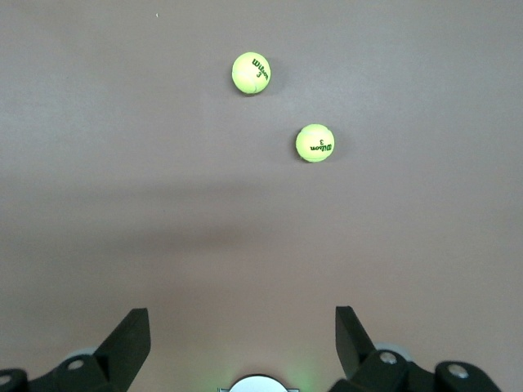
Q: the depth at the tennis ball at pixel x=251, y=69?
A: Depth: 52.9 cm.
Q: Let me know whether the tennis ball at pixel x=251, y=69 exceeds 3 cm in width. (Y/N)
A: Y
